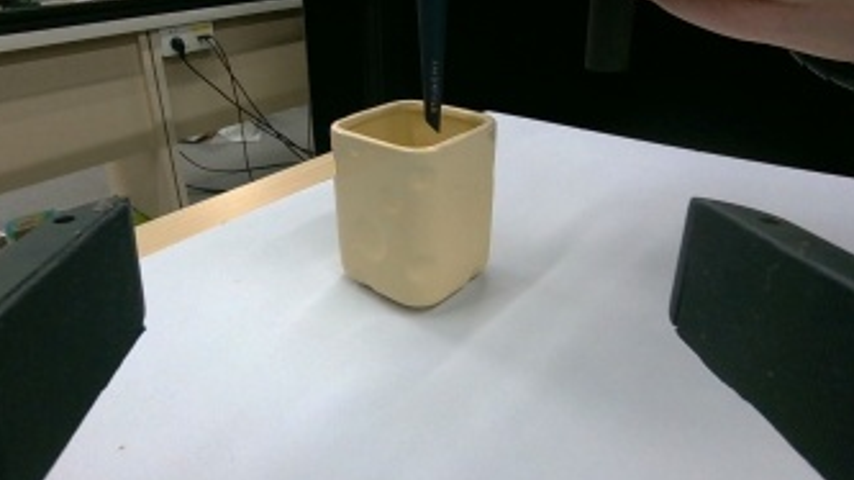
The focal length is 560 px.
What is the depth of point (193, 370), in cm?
30.6
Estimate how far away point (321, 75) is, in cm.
147.7
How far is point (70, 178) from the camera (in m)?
2.135
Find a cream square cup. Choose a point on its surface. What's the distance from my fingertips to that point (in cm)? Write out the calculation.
Where the fingertips would meet: pixel (412, 208), depth ~ 11.2 cm
Cream square cup: pixel (414, 204), depth ~ 30.7 cm
Forward = object depth - fingertip depth = 30.7 - 11.2 = 19.5 cm
Right of the fingertips ~ 2.0 cm
Down from the fingertips ~ 0.9 cm
Total distance = sqrt(forward**2 + right**2 + down**2) = sqrt(19.5**2 + 2.0**2 + 0.9**2) = 19.6 cm
